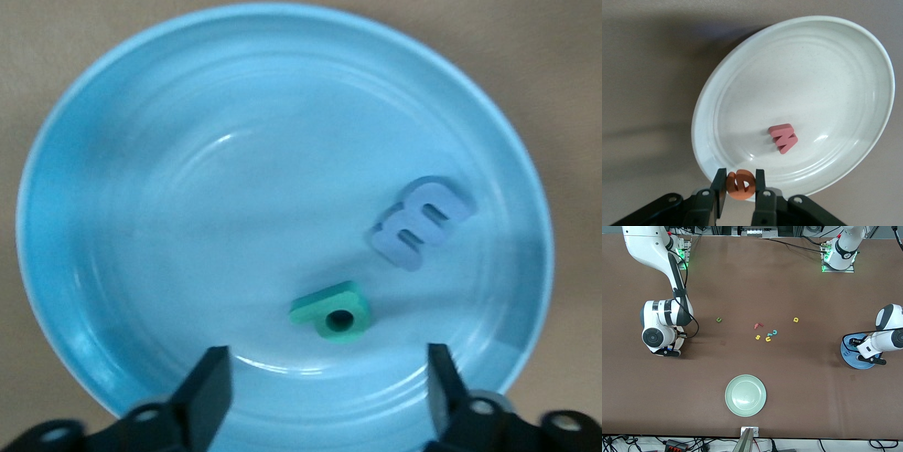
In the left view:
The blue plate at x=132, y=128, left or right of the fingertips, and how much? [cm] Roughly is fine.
Left: 7 cm.
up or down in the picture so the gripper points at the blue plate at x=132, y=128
Up.
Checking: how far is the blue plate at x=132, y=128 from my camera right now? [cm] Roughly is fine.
16 cm.
